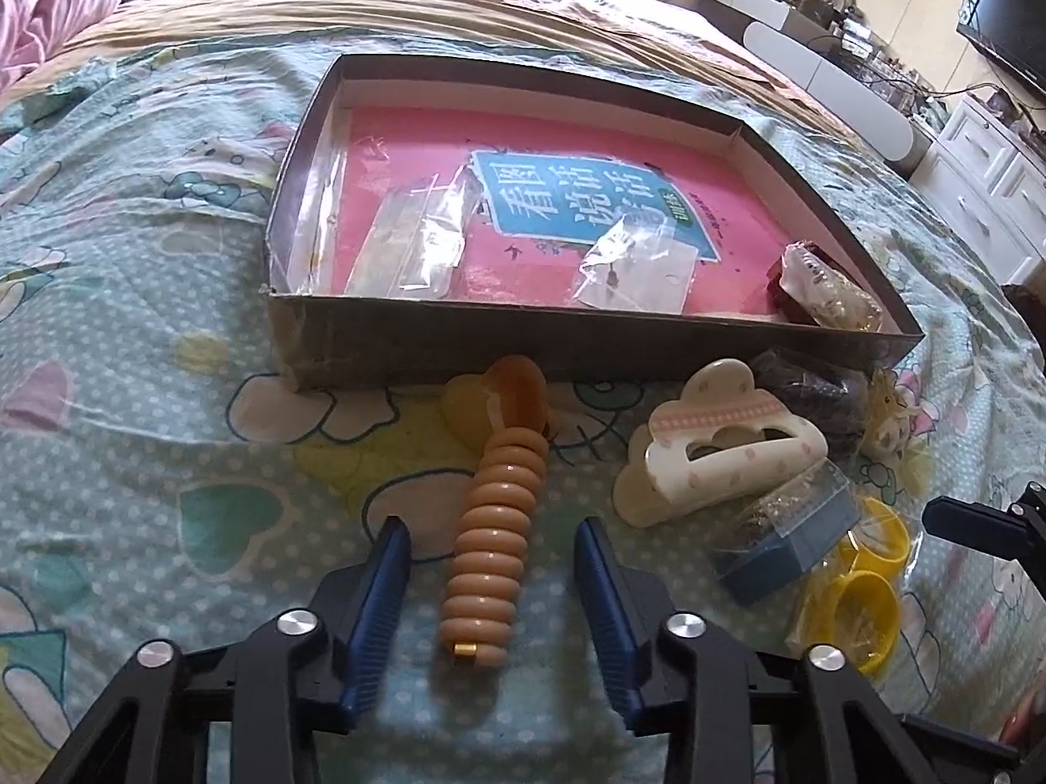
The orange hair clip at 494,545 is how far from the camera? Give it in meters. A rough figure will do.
roughly 0.11 meters
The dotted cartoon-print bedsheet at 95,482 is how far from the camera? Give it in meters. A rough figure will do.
roughly 0.11 meters
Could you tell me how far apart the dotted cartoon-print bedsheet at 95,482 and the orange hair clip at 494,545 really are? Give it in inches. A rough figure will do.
roughly 5 inches
